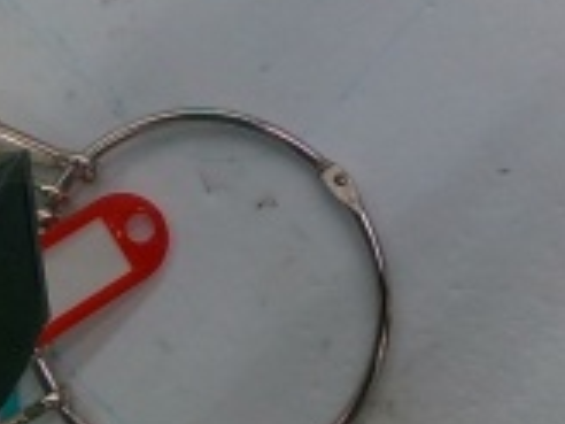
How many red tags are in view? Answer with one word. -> One
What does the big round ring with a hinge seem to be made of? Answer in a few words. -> Shiny silver metal
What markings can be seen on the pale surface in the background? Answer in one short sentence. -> It has a few small dark specks and faint smudges.
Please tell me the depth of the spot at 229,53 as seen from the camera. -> 18.2 cm
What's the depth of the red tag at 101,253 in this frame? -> 17.6 cm
